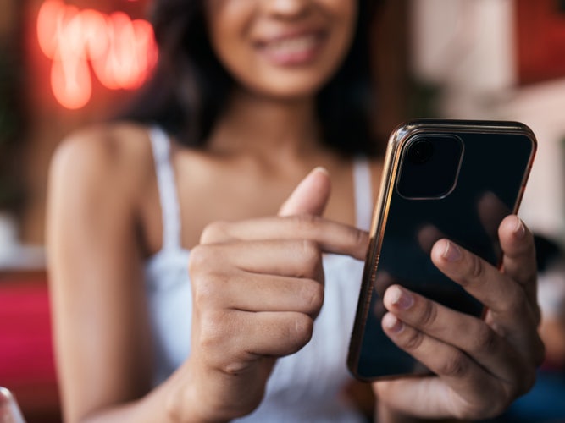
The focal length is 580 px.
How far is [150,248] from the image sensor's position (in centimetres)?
74

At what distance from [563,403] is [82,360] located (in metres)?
1.10

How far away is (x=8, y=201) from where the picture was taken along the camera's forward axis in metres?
3.04

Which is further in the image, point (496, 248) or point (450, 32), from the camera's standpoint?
point (450, 32)

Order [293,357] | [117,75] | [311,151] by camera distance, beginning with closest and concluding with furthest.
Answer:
[293,357] < [311,151] < [117,75]

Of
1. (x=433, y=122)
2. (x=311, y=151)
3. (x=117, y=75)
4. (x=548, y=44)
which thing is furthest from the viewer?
(x=117, y=75)

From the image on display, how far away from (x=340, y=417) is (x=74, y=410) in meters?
0.36

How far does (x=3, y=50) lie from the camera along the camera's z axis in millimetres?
3022

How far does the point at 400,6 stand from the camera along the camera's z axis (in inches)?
137

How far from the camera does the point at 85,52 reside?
3.07m

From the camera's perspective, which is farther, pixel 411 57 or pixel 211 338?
pixel 411 57

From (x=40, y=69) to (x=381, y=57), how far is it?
193 centimetres

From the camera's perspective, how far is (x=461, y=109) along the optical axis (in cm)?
326

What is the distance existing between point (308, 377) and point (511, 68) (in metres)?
2.52

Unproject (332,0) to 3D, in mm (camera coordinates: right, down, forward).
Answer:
(59, -251, 690)

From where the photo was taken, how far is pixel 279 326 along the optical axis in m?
0.38

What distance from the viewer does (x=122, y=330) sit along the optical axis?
2.11 feet

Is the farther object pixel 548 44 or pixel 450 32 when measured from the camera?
pixel 450 32

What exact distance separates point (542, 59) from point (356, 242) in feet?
7.92

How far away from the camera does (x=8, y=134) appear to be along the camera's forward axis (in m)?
3.01

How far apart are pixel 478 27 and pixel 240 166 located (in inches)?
107

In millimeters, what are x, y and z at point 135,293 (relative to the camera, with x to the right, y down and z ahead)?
(-169, 94, 676)

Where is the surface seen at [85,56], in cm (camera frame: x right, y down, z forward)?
(-103, -82, 308)
